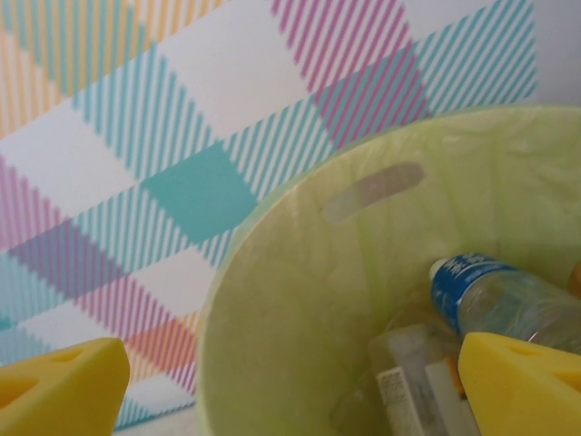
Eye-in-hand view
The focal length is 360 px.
How far does the blue-label bottle at <480, 286> lie from the point of view of this shot? (in centimetres)
24.6 cm.
How far does the bin at <300, 300> lie from the point of view of this shot? (in centimetres)
29.4 cm.
How far does pixel <90, 320> lie from the point of view of this shot? (in centimetres)
43.7 cm.
